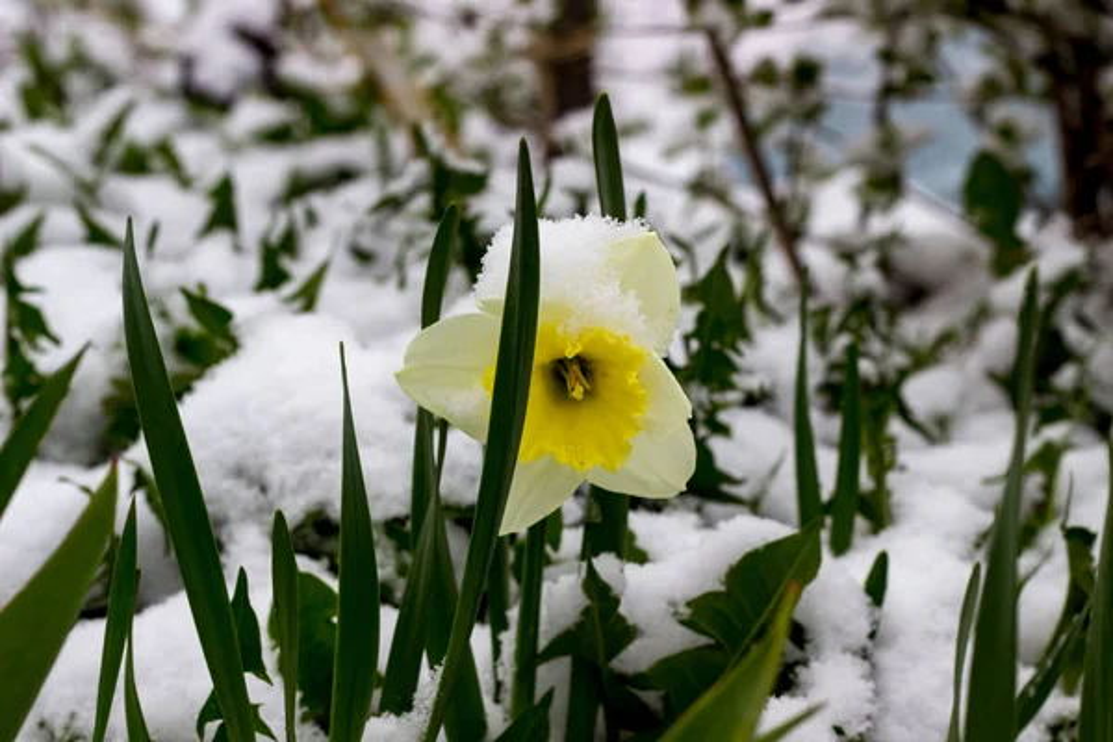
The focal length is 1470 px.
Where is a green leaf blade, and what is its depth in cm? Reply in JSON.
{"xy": [805, 433], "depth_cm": 52.2}
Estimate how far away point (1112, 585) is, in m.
0.380
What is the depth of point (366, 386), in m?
0.573
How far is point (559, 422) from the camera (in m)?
0.412
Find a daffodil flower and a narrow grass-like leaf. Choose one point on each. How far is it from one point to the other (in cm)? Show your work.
Daffodil flower: at (572, 370), depth ≈ 41.7 cm
Narrow grass-like leaf: at (611, 208), depth ≈ 44.5 cm
Gap across the image ≈ 5.0 cm
Depth gap = 44.5 − 41.7 = 2.8 cm
Straight-line distance = √(gap across the image² + depth gap²) = √(5.0² + 2.8²) = 5.7 cm
